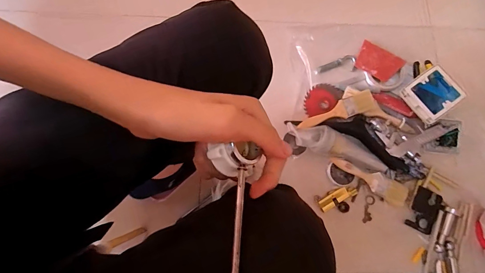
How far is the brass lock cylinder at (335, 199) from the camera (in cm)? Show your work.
Endpoints: (318, 198), (354, 198)
Real size ≈ 8.1 cm
Size in the image = 354 − 318 = 36 px
Focal length ≈ 290 px
Depth = focal length × real size ÷ size in the image = 290 × 8.1 ÷ 36 = 65.2 cm
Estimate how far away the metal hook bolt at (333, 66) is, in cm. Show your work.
Endpoints: (315, 71), (355, 57)
Real size ≈ 10.8 cm
Size in the image = √((355 − 315)² + (71 − 57)²) = 42 px
Depth = focal length × real size ÷ size in the image = 290 × 10.8 ÷ 42 = 74.6 cm
